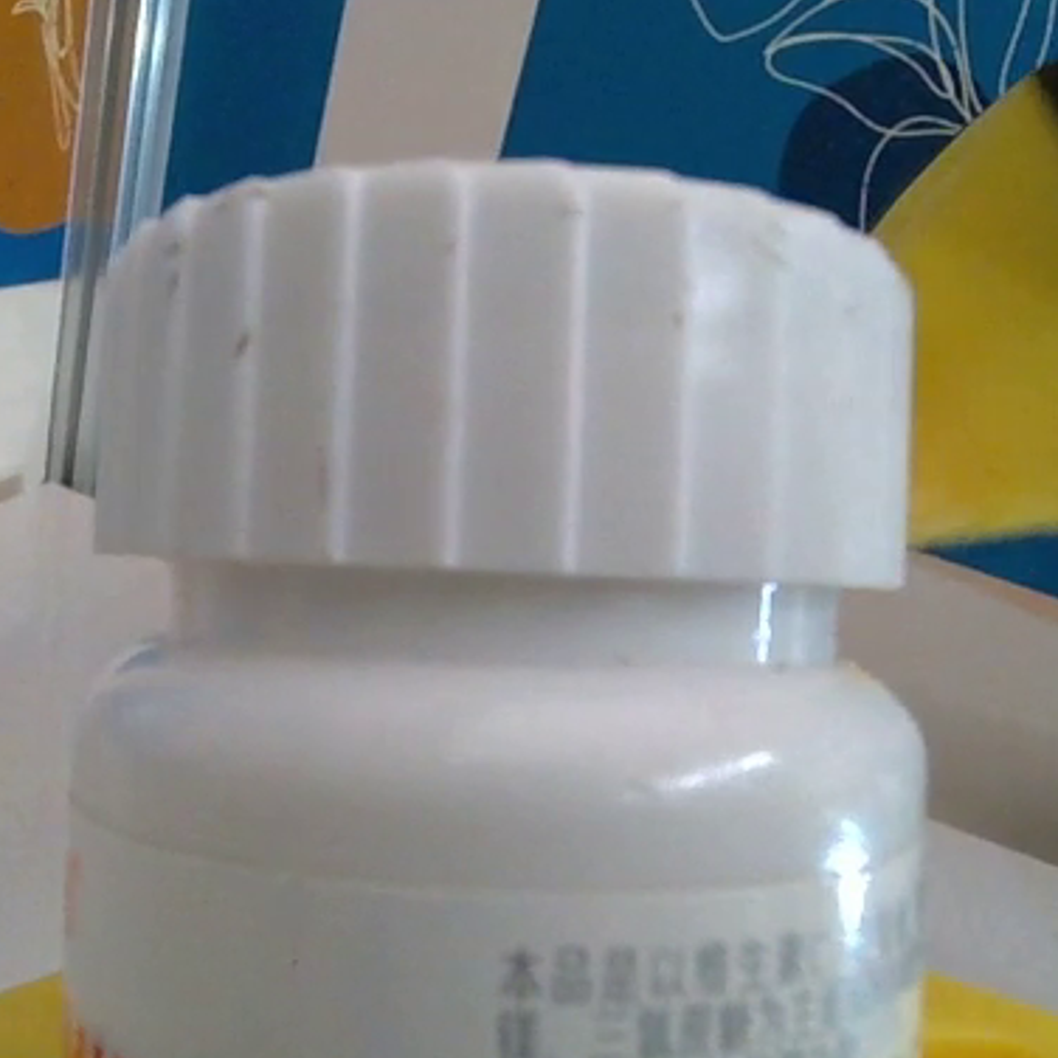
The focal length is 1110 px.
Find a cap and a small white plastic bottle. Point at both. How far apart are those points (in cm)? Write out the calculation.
Cap: at (479, 367), depth ≈ 4.1 cm
Small white plastic bottle: at (496, 808), depth ≈ 4.0 cm
Difference in the image plane ≈ 1.6 cm
Depth difference = 4.1 − 4.0 = 0.1 cm
Total distance = √(difference in the image plane² + depth difference²) = √(1.6² + 0.1²) = 1.6 cm
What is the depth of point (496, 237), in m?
0.040
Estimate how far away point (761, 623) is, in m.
0.047
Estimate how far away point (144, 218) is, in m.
0.700
